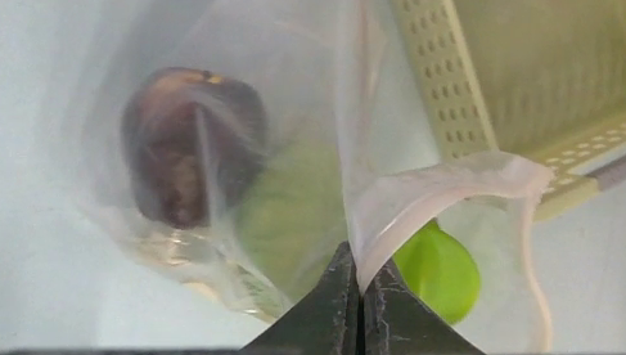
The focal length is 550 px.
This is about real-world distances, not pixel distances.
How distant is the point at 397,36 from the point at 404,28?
0.01m

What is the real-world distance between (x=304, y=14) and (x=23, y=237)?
20.7cm

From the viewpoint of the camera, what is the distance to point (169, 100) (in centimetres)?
32.7

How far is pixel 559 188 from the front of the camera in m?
0.33

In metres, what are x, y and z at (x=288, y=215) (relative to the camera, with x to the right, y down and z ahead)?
(-0.012, 0.020, 0.301)

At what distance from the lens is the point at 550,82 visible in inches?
15.97

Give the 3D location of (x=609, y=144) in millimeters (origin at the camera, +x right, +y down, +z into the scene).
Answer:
(212, -24, 374)

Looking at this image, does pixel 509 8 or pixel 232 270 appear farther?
pixel 509 8

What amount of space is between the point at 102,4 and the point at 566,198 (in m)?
0.29

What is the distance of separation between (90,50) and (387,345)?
295 millimetres

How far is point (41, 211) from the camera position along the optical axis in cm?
32.2

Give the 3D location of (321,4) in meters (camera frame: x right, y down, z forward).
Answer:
(0.007, -0.110, 0.357)

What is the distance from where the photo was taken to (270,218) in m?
0.30

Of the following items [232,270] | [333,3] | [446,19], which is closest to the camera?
[446,19]

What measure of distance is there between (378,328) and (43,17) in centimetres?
29.9

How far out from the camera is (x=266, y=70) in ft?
1.14

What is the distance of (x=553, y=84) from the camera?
406 mm

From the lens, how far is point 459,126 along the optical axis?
0.33 m

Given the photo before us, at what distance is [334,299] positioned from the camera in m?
0.10

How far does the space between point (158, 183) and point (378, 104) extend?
0.493 ft

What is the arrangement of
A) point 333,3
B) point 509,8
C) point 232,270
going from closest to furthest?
point 232,270 < point 333,3 < point 509,8

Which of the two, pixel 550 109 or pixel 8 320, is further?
pixel 550 109
